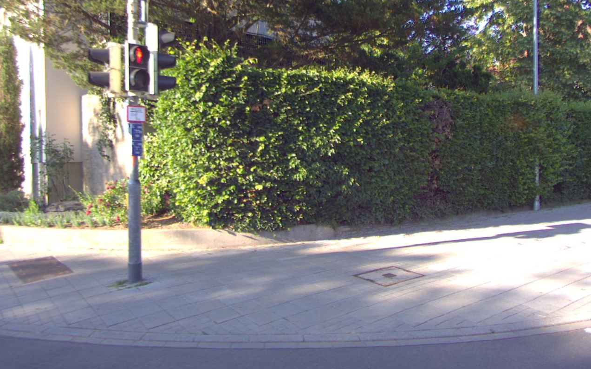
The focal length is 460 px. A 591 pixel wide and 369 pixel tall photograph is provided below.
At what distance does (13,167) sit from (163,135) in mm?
7341

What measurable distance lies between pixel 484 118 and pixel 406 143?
9.53 ft

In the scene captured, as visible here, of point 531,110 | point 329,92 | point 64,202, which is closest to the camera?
point 329,92

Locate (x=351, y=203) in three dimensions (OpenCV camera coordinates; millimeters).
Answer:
(1022, 328, 8654)

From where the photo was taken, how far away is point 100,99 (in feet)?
34.1

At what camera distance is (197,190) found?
7.45 m

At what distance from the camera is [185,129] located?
284 inches

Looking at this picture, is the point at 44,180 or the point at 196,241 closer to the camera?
the point at 196,241

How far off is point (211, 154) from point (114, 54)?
2452 millimetres

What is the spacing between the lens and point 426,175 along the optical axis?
9.79m

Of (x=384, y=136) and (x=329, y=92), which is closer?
(x=329, y=92)

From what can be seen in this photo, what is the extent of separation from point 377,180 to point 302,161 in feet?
5.90

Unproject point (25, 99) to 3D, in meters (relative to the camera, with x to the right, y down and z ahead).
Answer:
(-8.44, -2.56, 13.82)

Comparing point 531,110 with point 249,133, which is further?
point 531,110

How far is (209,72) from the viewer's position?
23.2ft

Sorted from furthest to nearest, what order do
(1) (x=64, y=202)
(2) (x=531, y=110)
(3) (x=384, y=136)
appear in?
(2) (x=531, y=110) → (1) (x=64, y=202) → (3) (x=384, y=136)

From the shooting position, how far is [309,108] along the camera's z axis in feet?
25.3

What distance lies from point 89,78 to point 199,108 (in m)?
2.05

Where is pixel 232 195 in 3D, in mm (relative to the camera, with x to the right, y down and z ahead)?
(-1051, 177, 7580)

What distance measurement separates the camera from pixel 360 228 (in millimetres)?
8925

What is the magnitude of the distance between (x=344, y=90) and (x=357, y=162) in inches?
52.6

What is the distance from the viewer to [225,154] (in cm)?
744

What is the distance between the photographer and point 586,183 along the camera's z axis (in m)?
15.1
